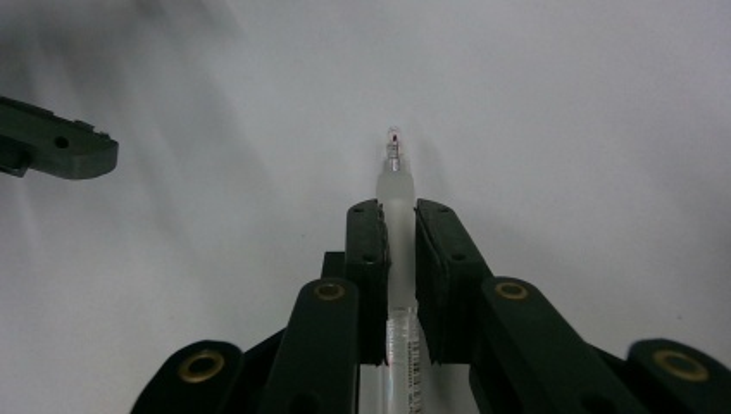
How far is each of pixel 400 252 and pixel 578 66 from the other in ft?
0.328

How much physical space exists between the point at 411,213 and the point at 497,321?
0.039 m

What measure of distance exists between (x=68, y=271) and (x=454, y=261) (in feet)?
0.470

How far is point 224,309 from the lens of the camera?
0.408ft

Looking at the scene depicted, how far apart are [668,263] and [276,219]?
0.403ft

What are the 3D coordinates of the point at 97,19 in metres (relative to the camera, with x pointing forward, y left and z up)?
(0.178, 0.128, 0.089)

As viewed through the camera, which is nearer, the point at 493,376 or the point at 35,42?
the point at 493,376

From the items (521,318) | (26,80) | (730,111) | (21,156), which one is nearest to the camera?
(521,318)

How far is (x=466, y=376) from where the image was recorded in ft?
0.337

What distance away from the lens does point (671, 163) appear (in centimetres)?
11.8

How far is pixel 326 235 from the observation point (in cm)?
12.8

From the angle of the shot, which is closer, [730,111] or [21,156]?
[21,156]

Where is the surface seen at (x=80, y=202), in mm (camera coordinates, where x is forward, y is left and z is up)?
(146, 112, 2)

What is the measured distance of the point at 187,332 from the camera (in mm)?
124

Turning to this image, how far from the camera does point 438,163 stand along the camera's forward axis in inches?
5.10

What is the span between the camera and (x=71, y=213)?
0.477ft

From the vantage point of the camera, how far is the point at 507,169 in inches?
4.92

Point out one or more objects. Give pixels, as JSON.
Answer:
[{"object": "clear pen", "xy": [397, 195]}]
